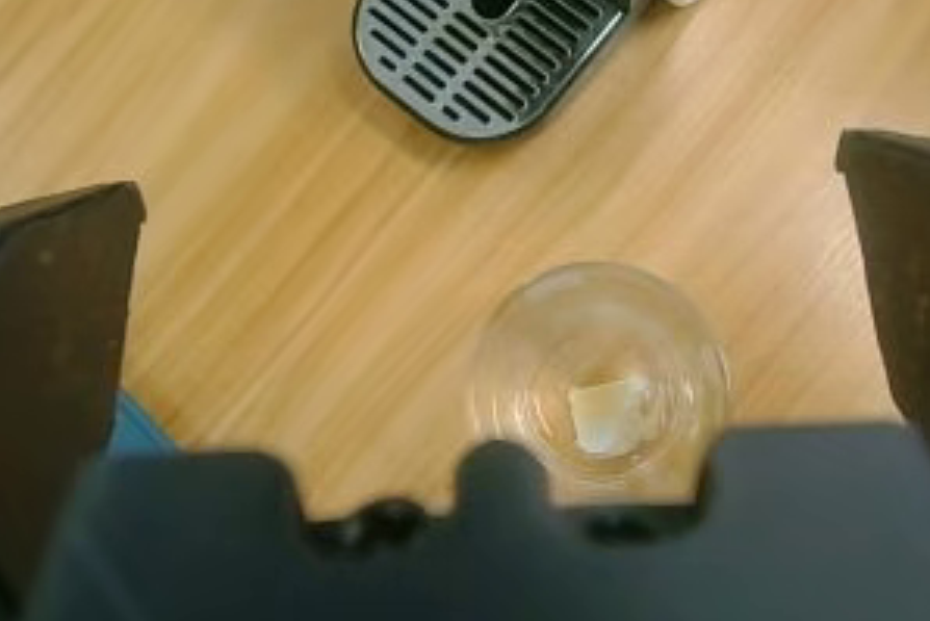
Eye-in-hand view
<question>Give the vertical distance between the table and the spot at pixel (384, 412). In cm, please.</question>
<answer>0.0</answer>
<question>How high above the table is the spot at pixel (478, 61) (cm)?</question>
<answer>2.5</answer>
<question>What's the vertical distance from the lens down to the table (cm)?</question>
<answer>33.7</answer>
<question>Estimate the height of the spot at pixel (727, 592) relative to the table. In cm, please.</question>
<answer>28.4</answer>
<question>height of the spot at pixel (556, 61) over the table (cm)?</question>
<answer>2.4</answer>
